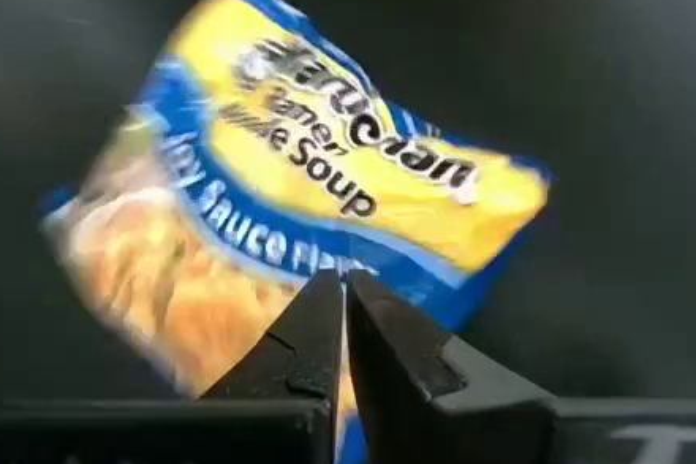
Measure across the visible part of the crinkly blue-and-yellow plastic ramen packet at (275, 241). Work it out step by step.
Real span ≈ 12.5 cm
Edge pixels: (178, 387), (376, 90)
Apparent span = sqrt((376 - 178)^2 + (387 - 90)^2) = 357 px
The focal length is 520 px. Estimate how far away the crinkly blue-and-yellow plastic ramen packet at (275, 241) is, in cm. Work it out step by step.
Depth = focal length * real span / apparent span = 520 * 12.5 / 357 = 18.2 cm
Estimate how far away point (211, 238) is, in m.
0.183
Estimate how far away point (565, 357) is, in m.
0.153
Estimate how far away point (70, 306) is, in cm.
19.7
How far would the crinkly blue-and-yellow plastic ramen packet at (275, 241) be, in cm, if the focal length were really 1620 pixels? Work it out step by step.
Depth = focal length * real span / apparent span = 1620 * 12.5 / 357 = 56.7 cm
